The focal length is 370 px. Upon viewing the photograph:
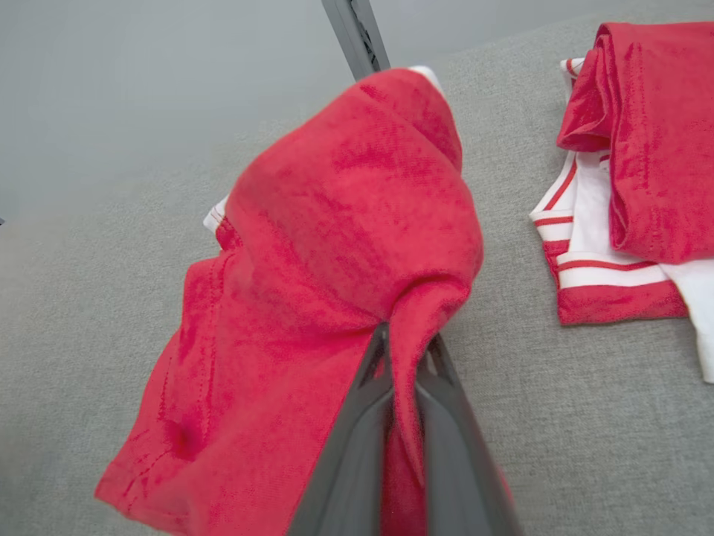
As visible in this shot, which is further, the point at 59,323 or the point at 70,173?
the point at 70,173

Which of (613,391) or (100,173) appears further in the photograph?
(100,173)

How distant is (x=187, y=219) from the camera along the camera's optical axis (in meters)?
0.347

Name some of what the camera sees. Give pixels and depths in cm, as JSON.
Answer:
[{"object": "red cloth", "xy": [341, 245], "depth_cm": 10.0}]

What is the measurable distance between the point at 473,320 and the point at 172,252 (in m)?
0.262

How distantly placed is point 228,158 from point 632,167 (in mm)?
340

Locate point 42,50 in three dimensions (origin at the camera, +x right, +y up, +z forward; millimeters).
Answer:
(-521, 360, 670)

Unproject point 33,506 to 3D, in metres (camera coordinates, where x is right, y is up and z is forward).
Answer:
(-0.209, -0.154, 0.238)

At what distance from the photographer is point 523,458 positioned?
13.2 cm

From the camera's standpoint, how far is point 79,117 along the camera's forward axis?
0.762m

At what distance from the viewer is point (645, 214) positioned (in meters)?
0.144

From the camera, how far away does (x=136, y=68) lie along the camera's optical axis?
2.241 feet

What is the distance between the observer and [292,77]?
2.211 ft

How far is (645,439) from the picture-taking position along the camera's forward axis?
11.7 cm

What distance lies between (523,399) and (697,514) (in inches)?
2.63

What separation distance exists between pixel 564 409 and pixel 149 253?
1.119 ft

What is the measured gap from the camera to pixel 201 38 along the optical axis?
0.640m
